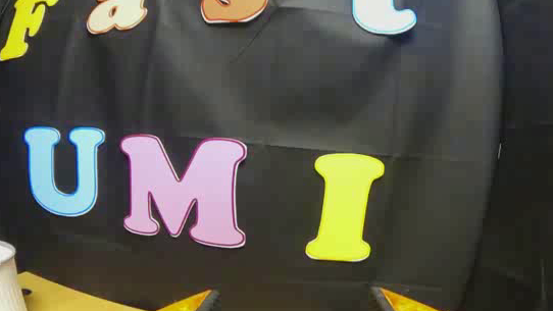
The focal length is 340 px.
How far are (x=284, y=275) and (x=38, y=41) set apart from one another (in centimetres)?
118.0

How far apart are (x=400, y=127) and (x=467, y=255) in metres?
0.408

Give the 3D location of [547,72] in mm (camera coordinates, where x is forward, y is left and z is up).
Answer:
(503, -582, 202)

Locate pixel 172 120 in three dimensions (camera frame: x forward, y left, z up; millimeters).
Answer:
(815, 270, 102)

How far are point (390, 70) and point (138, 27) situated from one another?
0.718 m

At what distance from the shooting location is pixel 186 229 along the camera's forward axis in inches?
32.25

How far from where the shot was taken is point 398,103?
0.738m

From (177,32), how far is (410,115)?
2.182 ft

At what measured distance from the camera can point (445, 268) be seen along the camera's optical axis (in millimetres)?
696

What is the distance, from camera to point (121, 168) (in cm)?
83.9

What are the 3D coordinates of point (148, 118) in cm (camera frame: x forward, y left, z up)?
(82.7, 34.5, 11.1)

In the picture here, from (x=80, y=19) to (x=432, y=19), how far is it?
106.7 cm

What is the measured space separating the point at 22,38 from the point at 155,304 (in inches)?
45.16

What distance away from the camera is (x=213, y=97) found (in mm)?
799

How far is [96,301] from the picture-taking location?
33.17 inches

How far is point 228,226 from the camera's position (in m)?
0.801

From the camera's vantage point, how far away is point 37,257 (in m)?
0.894

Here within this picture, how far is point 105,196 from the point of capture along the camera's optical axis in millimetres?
848
